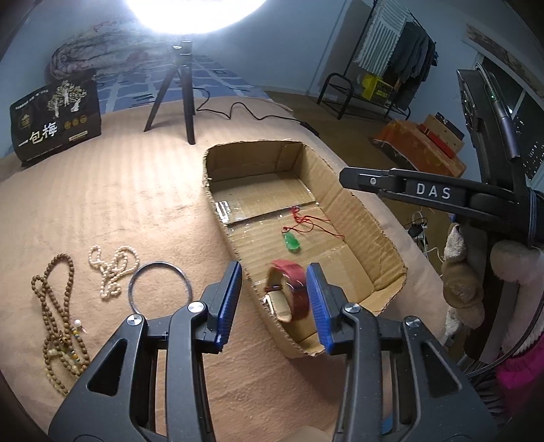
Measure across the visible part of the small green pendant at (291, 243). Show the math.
Real size ≈ 2.7 cm
Opposite edges: (286, 232), (296, 251)
Size in the image = √((296 − 286)² + (251 − 232)²) = 21 px
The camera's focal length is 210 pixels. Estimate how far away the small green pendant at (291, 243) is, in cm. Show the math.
Distance = focal length × real size / size in the image = 210 × 2.7 / 21 = 27.0 cm
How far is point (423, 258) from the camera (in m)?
0.333
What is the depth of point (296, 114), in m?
1.462
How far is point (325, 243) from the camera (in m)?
0.277
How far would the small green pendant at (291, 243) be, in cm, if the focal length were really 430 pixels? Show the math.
Distance = focal length × real size / size in the image = 430 × 2.7 / 21 = 55.3 cm
